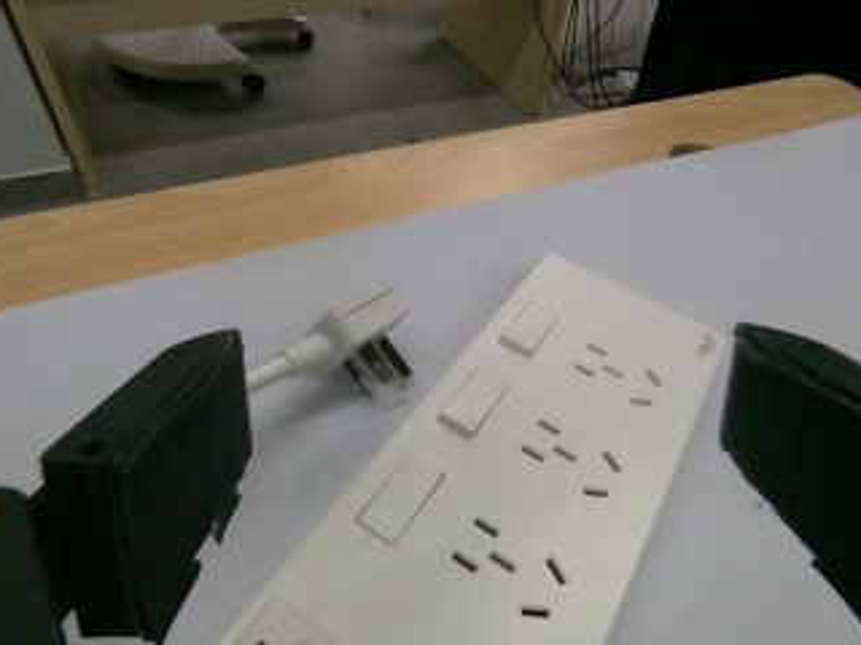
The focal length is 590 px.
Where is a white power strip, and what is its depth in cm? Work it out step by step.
Pixel: (474, 544)
Endpoints: (402, 431), (618, 609)
Size in the image = √((618 − 402)² + (609 − 431)²) = 280 px
Physical size ≈ 8.3 cm
Depth = focal length × physical size / size in the image = 590 × 8.3 / 280 = 17.5 cm
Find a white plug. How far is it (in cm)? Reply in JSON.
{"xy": [348, 334], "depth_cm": 21.1}
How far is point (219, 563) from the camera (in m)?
0.187
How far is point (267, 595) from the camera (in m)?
0.159
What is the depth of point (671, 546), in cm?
20.4
